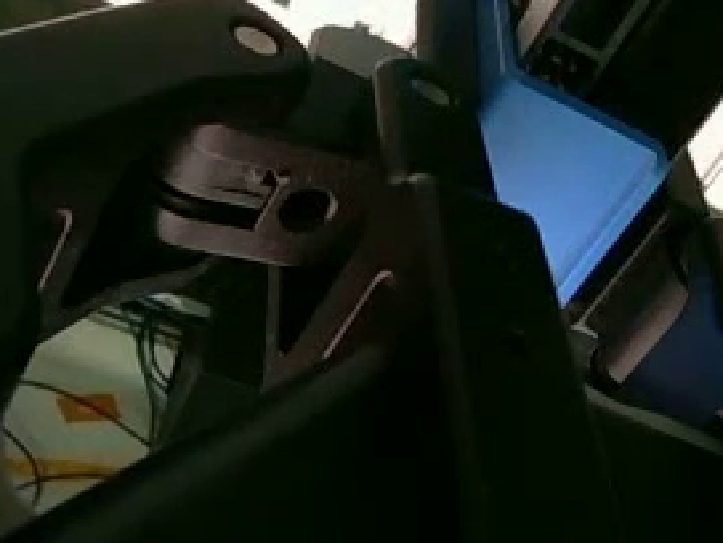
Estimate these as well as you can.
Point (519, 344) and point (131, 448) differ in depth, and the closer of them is point (519, 344).
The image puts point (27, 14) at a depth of fifty-five inches.
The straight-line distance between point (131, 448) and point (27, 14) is twenty-six inches.
